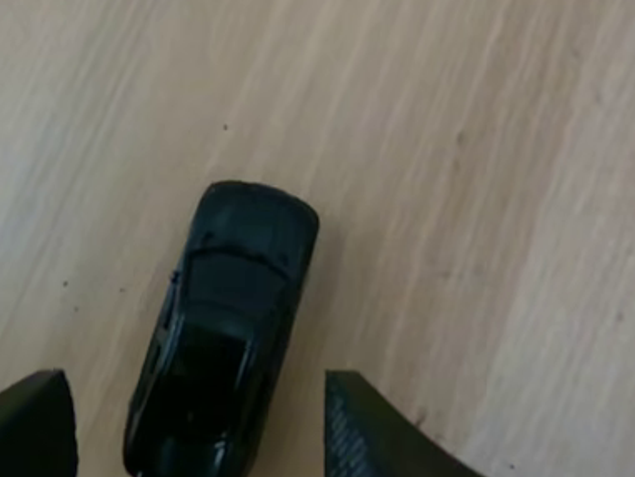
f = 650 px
Report the depth value at the small black toy car near (224, 339).
A) 13 cm
B) 38 cm
C) 22 cm
A
Estimate the true distance between point (179, 89) and the small black toy car near (224, 339).
A) 11 cm
B) 7 cm
C) 4 cm
B
How far is it from point (389, 22) over to point (250, 97)?
A) 2 cm
B) 4 cm
B
camera to point (179, 89) distance pls
A) 31 cm
B) 16 cm
B
